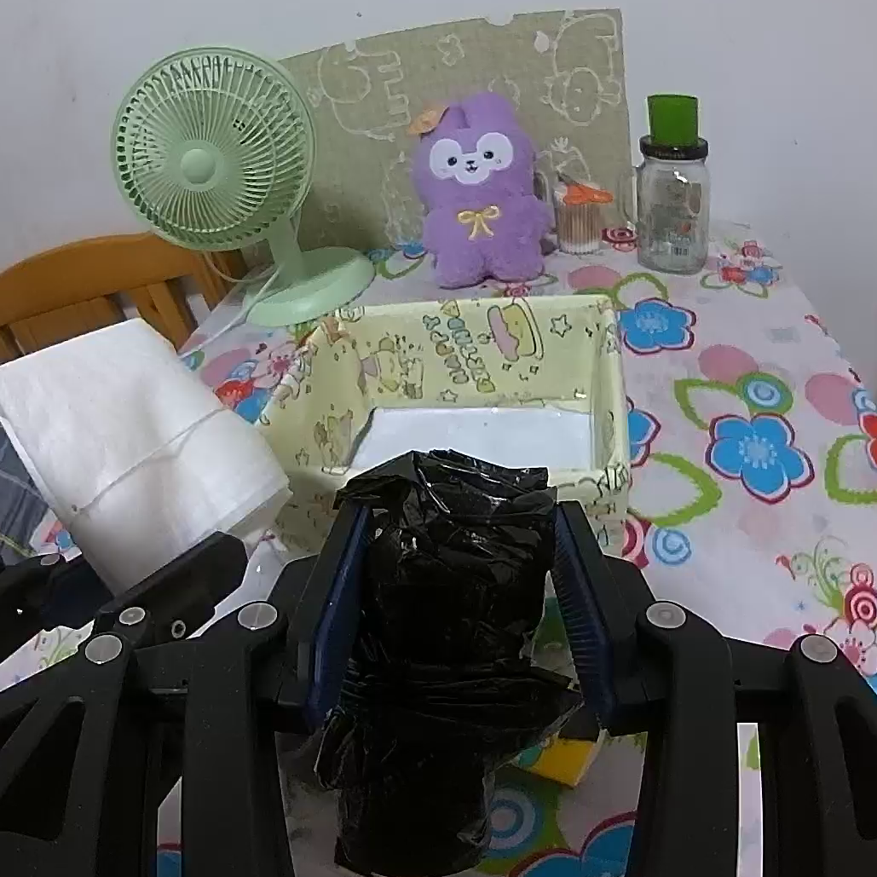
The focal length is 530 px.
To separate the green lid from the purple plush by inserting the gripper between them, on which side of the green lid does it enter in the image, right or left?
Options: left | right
left
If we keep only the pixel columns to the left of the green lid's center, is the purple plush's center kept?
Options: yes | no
yes
